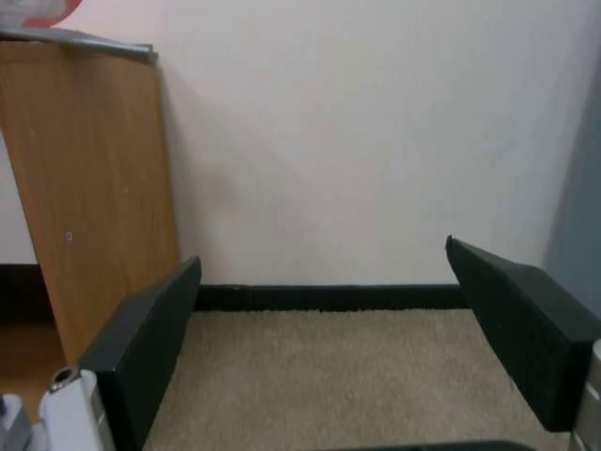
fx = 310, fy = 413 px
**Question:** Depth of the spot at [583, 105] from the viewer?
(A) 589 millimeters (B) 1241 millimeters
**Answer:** (A) 589 millimeters

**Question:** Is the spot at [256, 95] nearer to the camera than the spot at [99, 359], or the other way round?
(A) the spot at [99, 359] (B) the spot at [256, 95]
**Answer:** (A) the spot at [99, 359]

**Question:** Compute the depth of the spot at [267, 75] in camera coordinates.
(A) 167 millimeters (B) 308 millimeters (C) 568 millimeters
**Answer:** (C) 568 millimeters

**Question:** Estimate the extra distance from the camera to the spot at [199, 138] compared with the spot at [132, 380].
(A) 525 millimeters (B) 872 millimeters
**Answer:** (A) 525 millimeters

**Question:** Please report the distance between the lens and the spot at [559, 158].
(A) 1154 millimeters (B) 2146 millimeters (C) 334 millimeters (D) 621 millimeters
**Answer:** (D) 621 millimeters

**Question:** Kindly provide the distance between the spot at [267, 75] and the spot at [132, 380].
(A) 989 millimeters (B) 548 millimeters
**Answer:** (B) 548 millimeters

